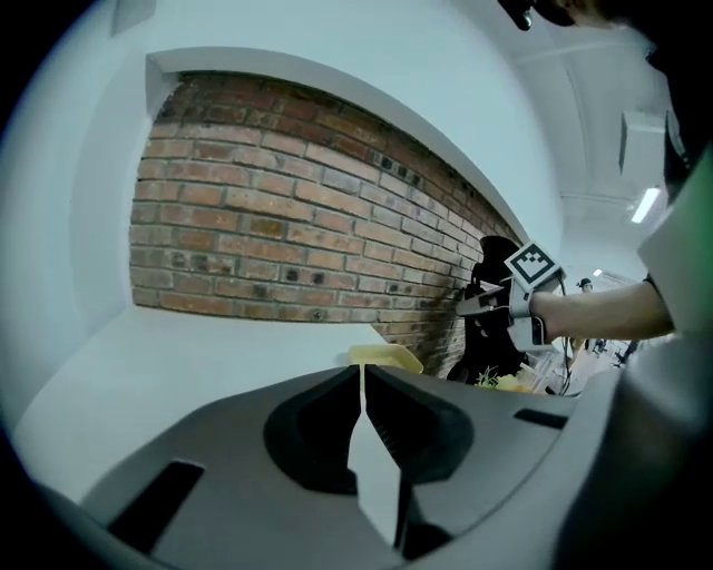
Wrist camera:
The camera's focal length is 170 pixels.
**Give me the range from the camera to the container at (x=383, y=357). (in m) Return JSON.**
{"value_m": 0.425}

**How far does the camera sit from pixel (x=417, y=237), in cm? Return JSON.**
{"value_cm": 62.3}

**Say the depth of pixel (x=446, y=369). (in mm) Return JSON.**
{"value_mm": 1077}

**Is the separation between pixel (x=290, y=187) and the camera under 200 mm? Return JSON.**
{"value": false}

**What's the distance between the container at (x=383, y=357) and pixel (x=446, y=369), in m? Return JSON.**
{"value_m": 0.967}

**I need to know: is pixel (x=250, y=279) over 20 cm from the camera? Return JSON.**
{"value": true}

